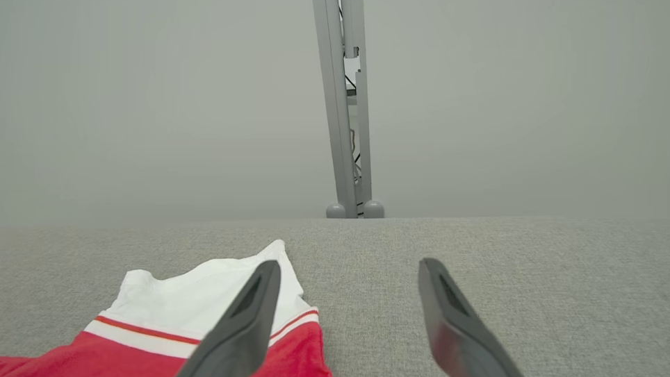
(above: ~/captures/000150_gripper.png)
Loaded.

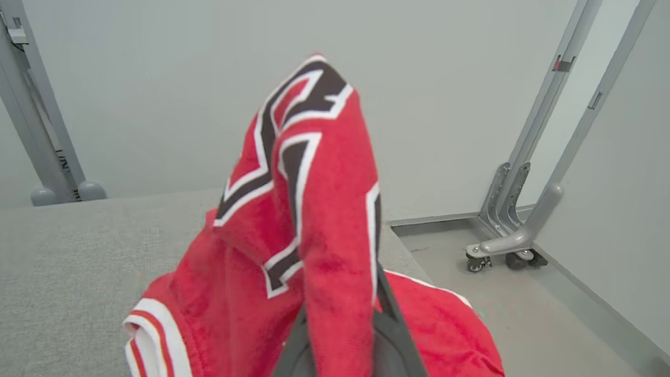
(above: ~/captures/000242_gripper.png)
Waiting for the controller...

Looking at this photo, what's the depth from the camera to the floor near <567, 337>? 756 millimetres
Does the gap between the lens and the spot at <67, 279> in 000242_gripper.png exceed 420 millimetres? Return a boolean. false
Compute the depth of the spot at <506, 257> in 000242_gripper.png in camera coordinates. 931 millimetres
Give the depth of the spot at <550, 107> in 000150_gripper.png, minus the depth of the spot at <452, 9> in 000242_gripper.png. -113 millimetres
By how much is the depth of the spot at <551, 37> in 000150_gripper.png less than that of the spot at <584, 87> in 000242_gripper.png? 331 millimetres
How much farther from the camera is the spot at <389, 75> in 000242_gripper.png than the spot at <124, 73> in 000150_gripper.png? 89 millimetres
